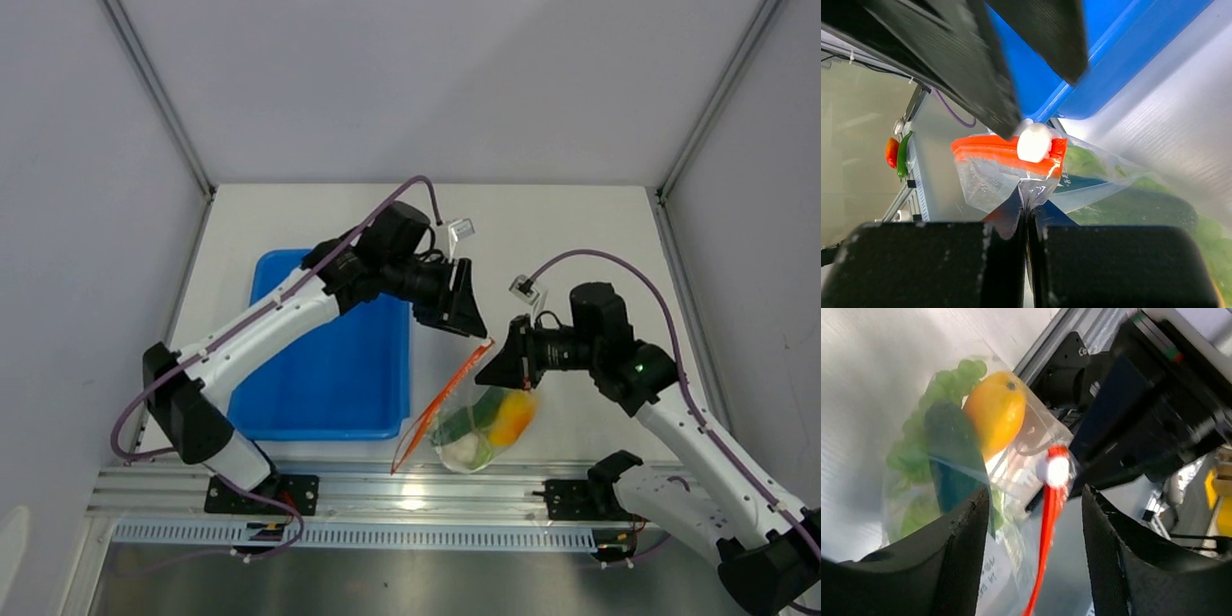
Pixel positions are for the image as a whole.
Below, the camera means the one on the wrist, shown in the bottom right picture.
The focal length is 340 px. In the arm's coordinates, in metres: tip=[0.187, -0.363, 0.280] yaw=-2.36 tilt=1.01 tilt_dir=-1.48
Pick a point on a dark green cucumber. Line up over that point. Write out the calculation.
Dark green cucumber: pixel (955, 461)
Spot straight below the gripper: (840, 438)
Gap right in the image ≈ 0.049 m
Gap up in the image ≈ -0.013 m
Image right, in the arm's axes = (cos(yaw), sin(yaw)) = (cos(-2.36), sin(-2.36)) = (-0.710, -0.704)
Image up, in the arm's axes = (-sin(yaw), cos(yaw)) = (0.704, -0.710)
Move = gap right × image right + gap up × image up = 0.049 × (-0.710, -0.704) + (-0.013) × (0.704, -0.710) = (-0.044, -0.025) m
New position = tip + move = (0.187, -0.363) + (-0.044, -0.025) = (0.143, -0.388) m
Length of the move = √((-0.044)² + (-0.025)²) = 0.051 m
Lined up before moving (within 0.02 m)? 0.051 ≥ 0.02, so no
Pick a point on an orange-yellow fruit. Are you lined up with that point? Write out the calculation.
Orange-yellow fruit: pixel (994, 411)
Spot straight below the gripper: (840, 438)
Gap right in the image ≈ 0.088 m
Gap up in the image ≈ 0.026 m
Image right, in the arm's axes = (cos(yaw), sin(yaw)) = (cos(-2.36), sin(-2.36)) = (-0.710, -0.704)
Image up, in the arm's axes = (-sin(yaw), cos(yaw)) = (0.704, -0.710)
Move = gap right × image right + gap up × image up = 0.088 × (-0.710, -0.704) + 0.026 × (0.704, -0.710) = (-0.044, -0.080) m
New position = tip + move = (0.187, -0.363) + (-0.044, -0.080) = (0.143, -0.443) m
Length of the move = √((-0.044)² + (-0.080)²) = 0.091 m
Lined up (within 0.02 m)? 0.091 ≥ 0.02, so no
